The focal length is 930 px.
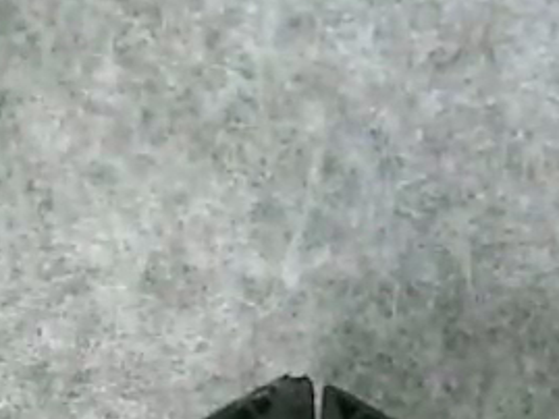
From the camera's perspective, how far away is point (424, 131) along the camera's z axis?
14.0 cm

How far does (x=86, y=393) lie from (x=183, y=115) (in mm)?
45

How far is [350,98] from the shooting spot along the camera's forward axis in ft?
0.467

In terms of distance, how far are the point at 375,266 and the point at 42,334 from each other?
2.03 inches

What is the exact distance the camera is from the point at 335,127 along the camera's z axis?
0.142m

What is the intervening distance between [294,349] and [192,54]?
0.048 metres

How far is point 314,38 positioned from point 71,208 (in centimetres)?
4.5

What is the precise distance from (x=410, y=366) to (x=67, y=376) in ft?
0.169

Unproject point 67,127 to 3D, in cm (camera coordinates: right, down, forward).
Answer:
(-3.2, -1.3, 15.0)

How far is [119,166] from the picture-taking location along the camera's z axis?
14.7cm

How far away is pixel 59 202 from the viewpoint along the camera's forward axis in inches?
5.84

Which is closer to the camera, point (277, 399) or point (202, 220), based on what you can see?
point (277, 399)

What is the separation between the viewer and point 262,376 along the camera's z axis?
5.47 inches

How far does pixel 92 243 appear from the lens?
0.147 m

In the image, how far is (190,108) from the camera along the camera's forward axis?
0.147 meters

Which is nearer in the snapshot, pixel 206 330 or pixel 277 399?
pixel 277 399

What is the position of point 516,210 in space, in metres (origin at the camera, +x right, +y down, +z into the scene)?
(0.035, 0.000, 0.135)

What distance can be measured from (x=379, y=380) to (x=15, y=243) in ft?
0.195

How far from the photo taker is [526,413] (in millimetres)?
131

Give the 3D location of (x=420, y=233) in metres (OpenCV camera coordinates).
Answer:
(0.021, 0.004, 0.138)
